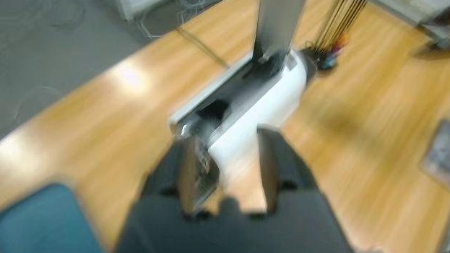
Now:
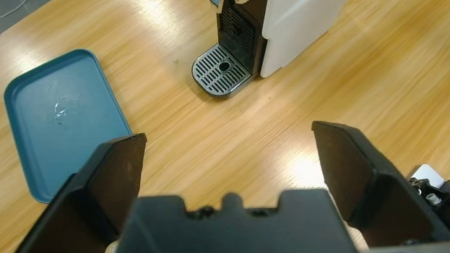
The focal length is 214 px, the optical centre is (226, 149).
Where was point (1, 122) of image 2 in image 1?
out of view
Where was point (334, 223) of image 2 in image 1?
on the gripper
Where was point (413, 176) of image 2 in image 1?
out of view
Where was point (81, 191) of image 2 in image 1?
on the gripper
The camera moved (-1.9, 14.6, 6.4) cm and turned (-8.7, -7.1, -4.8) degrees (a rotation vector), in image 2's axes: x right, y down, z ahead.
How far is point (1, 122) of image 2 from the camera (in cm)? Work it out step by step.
Same point in image 1: out of view, so can't triangulate
Depth ≈ 35.5 cm
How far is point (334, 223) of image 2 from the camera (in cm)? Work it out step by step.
Same point in image 1: it moves with the camera, so can't triangulate
Depth ≈ 5.0 cm
